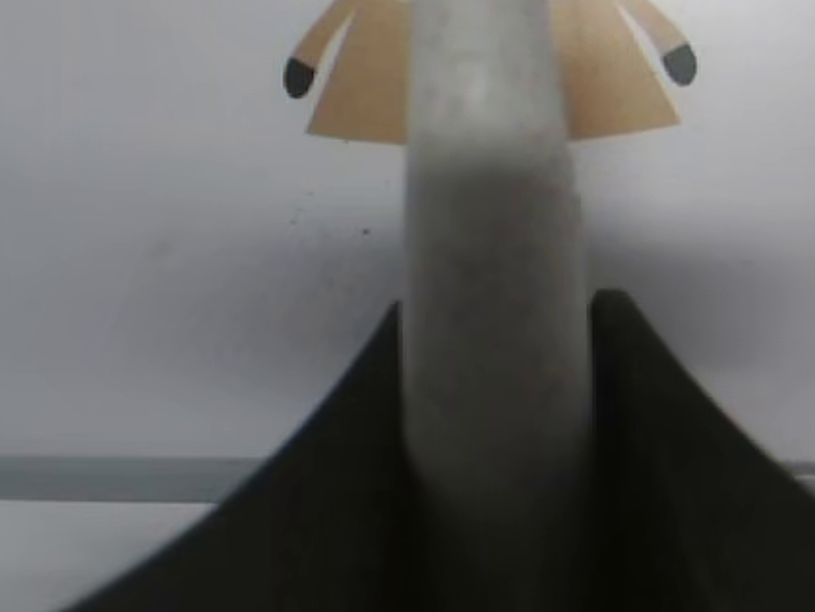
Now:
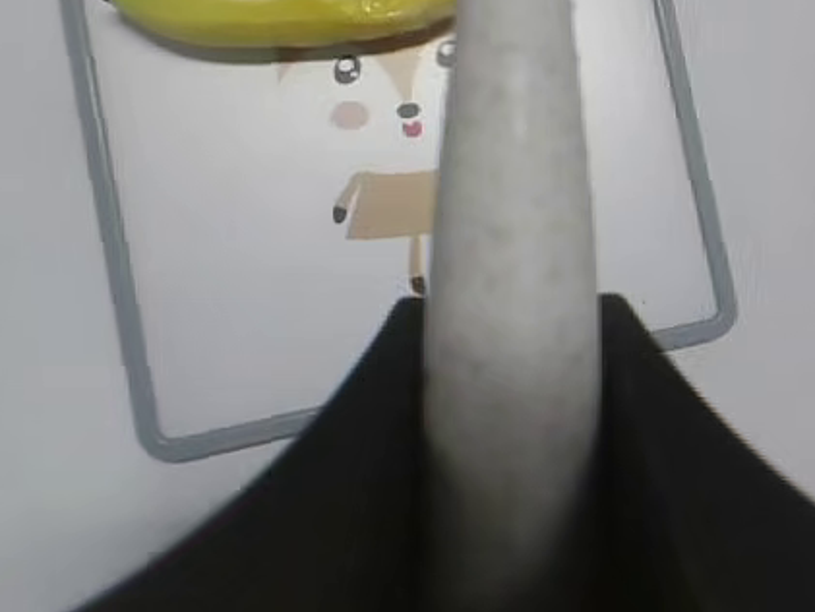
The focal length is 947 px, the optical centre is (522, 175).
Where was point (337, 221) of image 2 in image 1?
[295, 94]
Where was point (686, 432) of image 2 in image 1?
on the gripper
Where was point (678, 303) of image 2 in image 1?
out of view
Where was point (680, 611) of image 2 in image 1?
on the gripper
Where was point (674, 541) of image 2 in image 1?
on the gripper
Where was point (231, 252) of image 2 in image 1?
[89, 123]
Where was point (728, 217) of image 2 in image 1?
out of view
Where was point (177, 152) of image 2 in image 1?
out of view
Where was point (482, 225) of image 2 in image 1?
moved
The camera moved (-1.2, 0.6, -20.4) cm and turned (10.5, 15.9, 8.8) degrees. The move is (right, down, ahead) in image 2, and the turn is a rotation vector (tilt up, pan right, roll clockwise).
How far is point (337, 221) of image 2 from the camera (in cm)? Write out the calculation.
Match in image 1: (295, 94)
Lens distortion: small
Corrected for the turn = (295, 94) rotated by (-10.5, -15.9, -8.8) degrees = (-10, 331)
Disparity in x = -10 − 337 = -347 px
Pixels from centre = -10 − 522 = -532 px
Depth = (focal length × move right − pixels from centre × move ahead) / disparity = (947 × (-1.2) − (-532) × (-20.4)) / (-347) = (-1136.4 − 10852.8) / (-347) = -11989.2 / (-347) = 34.6 cm
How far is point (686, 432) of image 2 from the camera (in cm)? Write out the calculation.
Match in image 1: it moves with the camera, so can't triangulate
Depth ≈ 8.6 cm
